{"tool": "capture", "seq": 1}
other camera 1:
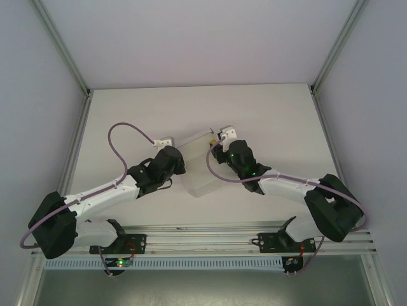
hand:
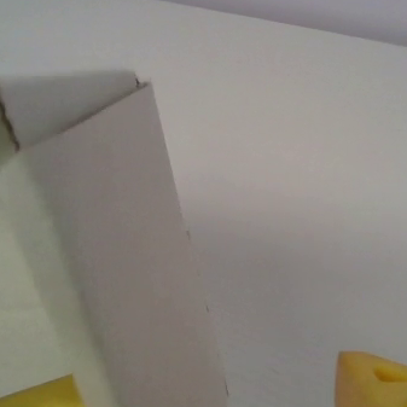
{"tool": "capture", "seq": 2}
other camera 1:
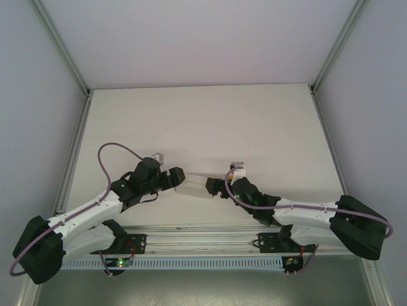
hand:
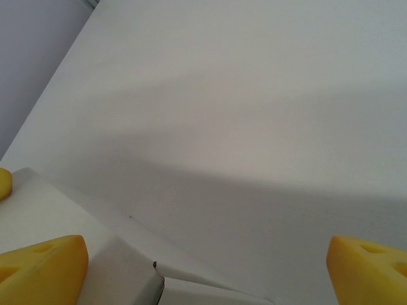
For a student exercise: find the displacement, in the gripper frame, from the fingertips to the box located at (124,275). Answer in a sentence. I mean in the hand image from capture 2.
The end effector reaches the box located at (124,275) with its fingertips after moving 0.030 meters to the left, 0.008 meters down and 0.005 meters back.

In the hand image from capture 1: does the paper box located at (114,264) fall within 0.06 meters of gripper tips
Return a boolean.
true

